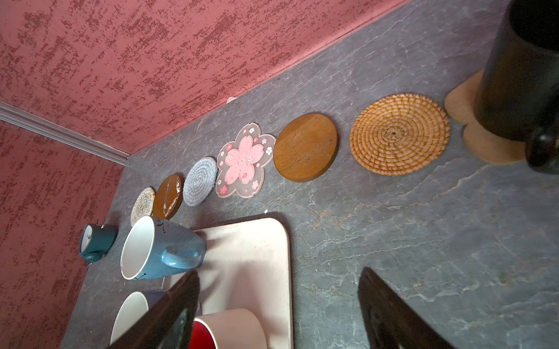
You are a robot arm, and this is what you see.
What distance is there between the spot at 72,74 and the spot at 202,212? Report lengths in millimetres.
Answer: 448 millimetres.
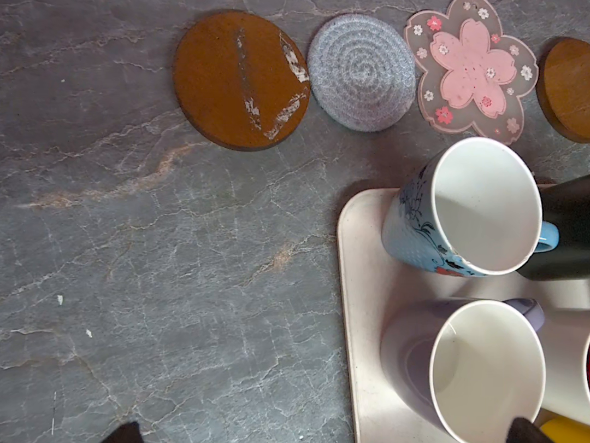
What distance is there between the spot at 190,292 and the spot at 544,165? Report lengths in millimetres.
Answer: 366 millimetres.
